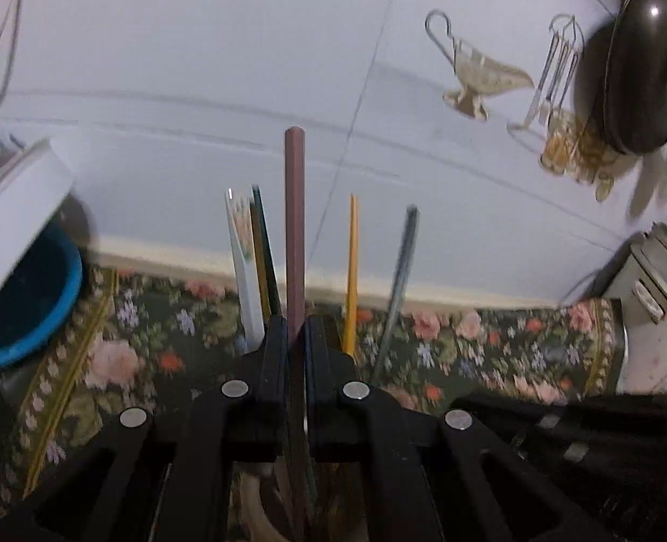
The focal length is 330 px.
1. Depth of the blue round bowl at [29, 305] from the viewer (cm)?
21.7 cm
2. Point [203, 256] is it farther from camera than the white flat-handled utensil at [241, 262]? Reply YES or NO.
YES
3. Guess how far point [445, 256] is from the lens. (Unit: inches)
14.4 in
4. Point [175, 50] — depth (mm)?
190 mm
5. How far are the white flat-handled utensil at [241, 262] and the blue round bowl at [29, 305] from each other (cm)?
28.6 cm
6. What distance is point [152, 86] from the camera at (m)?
0.204 m
